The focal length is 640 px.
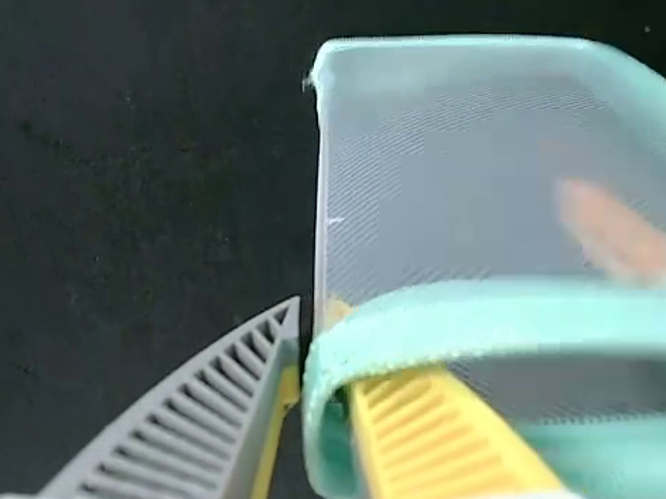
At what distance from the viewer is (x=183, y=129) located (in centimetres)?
28.6

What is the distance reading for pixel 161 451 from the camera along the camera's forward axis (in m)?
0.09

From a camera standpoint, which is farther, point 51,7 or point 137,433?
point 51,7

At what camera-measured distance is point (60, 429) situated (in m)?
0.30

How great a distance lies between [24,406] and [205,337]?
0.09m

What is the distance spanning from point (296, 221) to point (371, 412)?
19.1cm

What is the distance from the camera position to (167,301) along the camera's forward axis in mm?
291

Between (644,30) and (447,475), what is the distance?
251mm

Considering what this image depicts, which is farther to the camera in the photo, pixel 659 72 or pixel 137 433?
pixel 659 72

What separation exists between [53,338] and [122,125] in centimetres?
10.1

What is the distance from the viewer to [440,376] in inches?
4.05

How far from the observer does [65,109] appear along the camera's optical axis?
11.40 inches

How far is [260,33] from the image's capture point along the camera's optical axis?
0.924ft

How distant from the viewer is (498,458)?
0.278 feet

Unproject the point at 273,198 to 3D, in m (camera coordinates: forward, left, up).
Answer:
(0.285, 0.026, 0.023)

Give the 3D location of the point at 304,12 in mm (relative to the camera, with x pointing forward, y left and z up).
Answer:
(280, 13, 105)

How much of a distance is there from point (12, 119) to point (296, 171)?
13.2 cm

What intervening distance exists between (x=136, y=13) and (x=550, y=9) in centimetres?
18.3

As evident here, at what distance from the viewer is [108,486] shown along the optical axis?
8.1 centimetres

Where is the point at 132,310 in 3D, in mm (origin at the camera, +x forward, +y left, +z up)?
(292, 90, -27)

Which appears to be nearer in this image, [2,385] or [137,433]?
[137,433]
